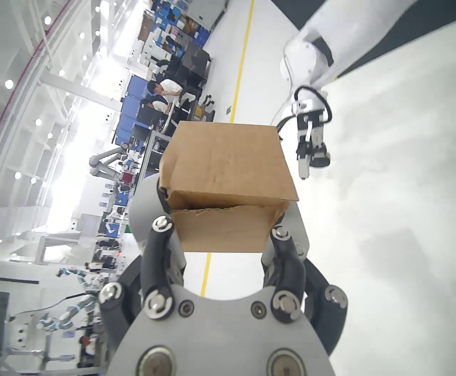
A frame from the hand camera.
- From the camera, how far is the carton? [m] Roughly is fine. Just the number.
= 0.10
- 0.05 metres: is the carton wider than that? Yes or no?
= yes
